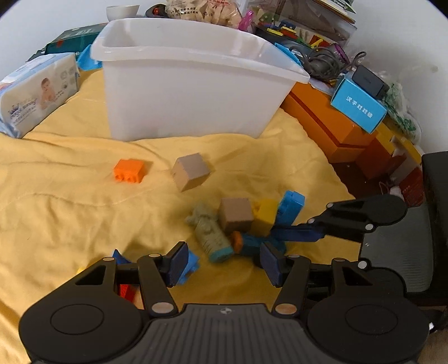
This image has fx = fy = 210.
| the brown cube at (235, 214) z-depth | 20.1 cm |
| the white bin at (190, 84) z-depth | 20.1 cm |
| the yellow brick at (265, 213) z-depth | 20.8 cm |
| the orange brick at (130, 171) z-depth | 20.5 cm |
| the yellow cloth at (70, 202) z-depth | 17.6 cm |
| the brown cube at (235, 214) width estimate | 3.5 cm |
